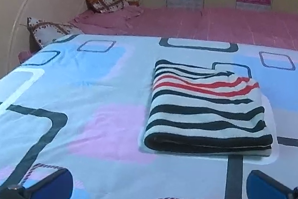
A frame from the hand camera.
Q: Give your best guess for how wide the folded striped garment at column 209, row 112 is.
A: 8.2 inches
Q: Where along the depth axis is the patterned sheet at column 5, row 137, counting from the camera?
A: 17.4 inches
